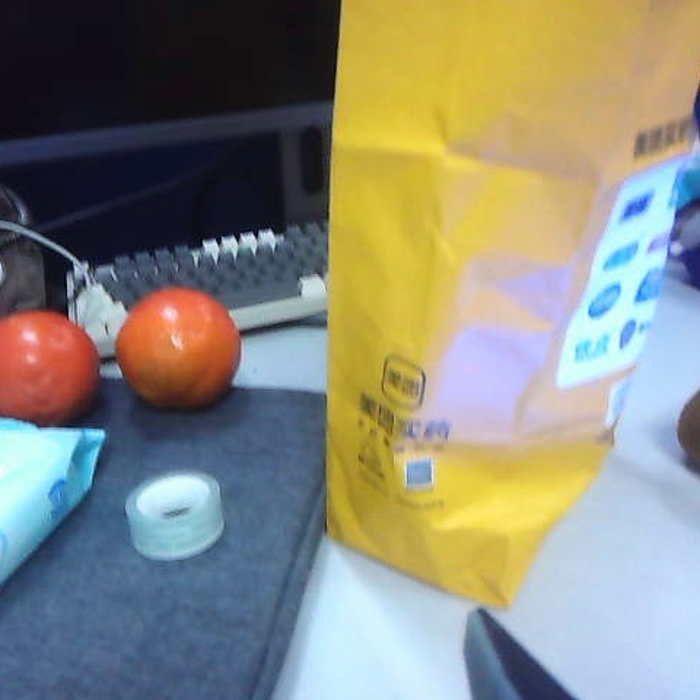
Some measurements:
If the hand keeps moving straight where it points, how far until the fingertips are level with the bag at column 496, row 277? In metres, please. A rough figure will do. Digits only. 0.15
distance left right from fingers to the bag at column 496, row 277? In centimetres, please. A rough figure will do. right: 8
